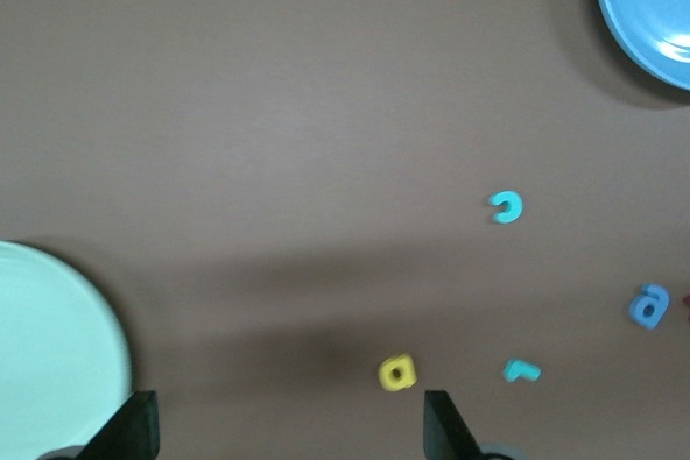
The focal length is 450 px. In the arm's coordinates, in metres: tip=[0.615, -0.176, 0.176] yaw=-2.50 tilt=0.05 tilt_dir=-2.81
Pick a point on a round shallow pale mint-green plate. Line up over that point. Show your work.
Round shallow pale mint-green plate: pixel (39, 359)
Going straight down, the gripper lands at: (295, 284)
Gap right in the image ~ -0.194 m
Gap up in the image ~ -0.051 m
Image right, in the arm's axes = (cos(yaw), sin(yaw)) = (cos(-2.50), sin(-2.50)) = (-0.801, -0.598)
Image up, in the arm's axes = (-sin(yaw), cos(yaw)) = (0.598, -0.801)
Move = gap right * image right + gap up * image up = -0.194 * (-0.801, -0.598) + (-0.051) * (0.598, -0.801) = (0.125, 0.157) m
Goal = tip + move = (0.615, -0.176) + (0.125, 0.157) = (0.740, -0.019) m
Length of the move = sqrt(0.125**2 + 0.157**2) = 0.201 m
Lined up to begin with (within 0.02 m)? 0.201 >= 0.02, so no
